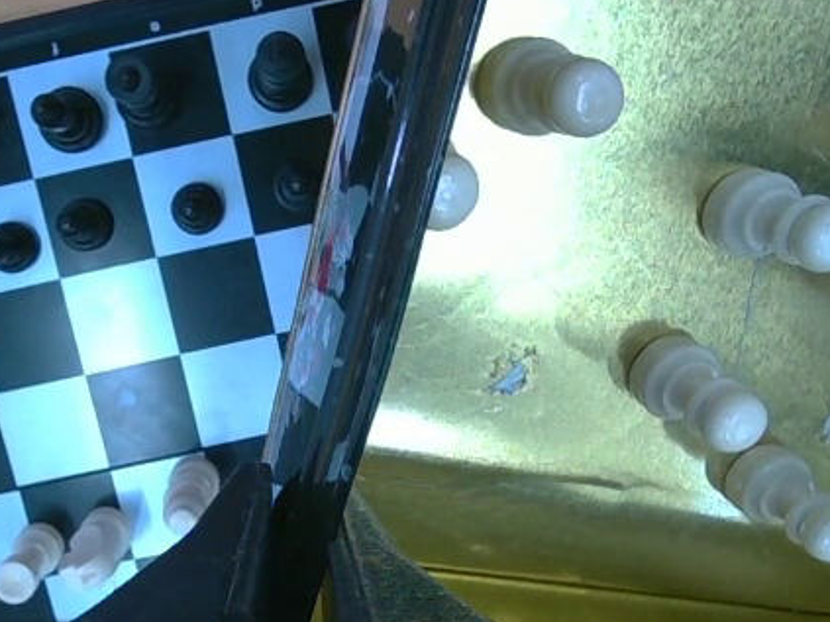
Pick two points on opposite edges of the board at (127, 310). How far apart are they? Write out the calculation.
True span ≈ 14.8 cm
Edges: (60, 13), (166, 480)
Span in pixels = √((166 − 60)² + (480 − 13)²) = 479 px
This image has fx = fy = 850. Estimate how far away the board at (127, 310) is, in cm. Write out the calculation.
Distance = focal length × true span / span in pixels = 850 × 14.8 / 479 = 26.3 cm
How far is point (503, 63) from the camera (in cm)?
14.0
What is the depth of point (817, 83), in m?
0.148
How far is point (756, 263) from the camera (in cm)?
15.9
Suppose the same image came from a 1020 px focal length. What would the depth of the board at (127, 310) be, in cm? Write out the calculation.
Distance = focal length × true span / span in pixels = 1020 × 14.8 / 479 = 31.5 cm
